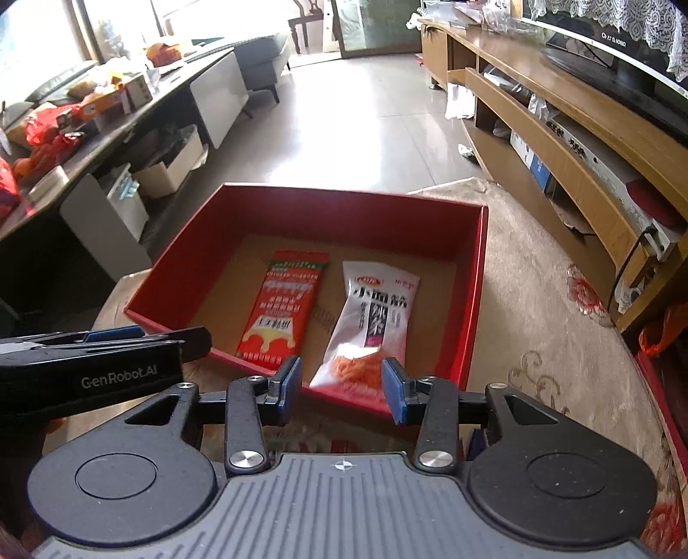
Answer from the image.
Question: What's the camera's distance to the dark cluttered desk at (144, 110) in centimetres? No need to be exact. Leave out the unit.
Answer: 58

Question: What's the camera's distance to the point at (260, 132) in centimetres? No need to be exact. Leave out the unit.
Answer: 123

Question: What's the camera's distance to the point at (212, 292) in centimetres? No need to be exact. Leave out the unit.
Answer: 33

Question: What's the camera's distance to the point at (125, 67) in centimetres? No need to be exact. Leave out the unit.
Answer: 76

Question: What's the camera's distance to the grey sofa at (262, 56) in centimetres? No need to be exact. Leave out the unit.
Answer: 121

Question: What's the camera's distance to the wooden TV cabinet at (542, 138) in centimetres? No need to be exact. Leave out the unit.
Answer: 38

Question: How far off is the point at (361, 89) from whoever took this picture in centimetres? No need to be exact. Leave out the unit.
Answer: 141

